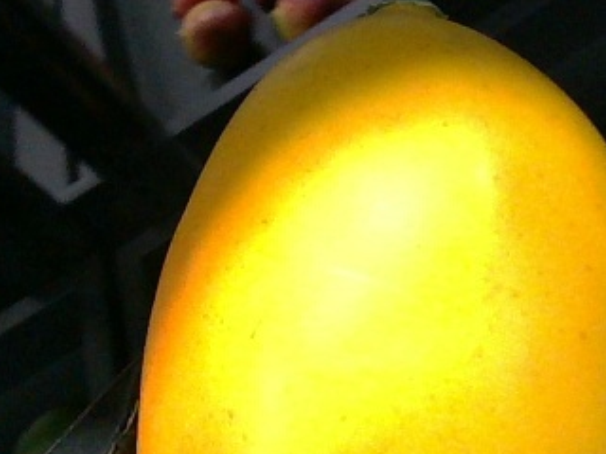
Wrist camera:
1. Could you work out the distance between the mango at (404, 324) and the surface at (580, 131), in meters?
About 0.027 m
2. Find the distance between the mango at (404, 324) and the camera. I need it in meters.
About 0.063 m
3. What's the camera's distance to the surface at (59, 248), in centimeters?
About 75.3 cm
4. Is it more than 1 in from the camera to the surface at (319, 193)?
Yes
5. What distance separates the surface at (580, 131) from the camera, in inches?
About 2.9 in
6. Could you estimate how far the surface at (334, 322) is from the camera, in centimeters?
About 6.3 cm
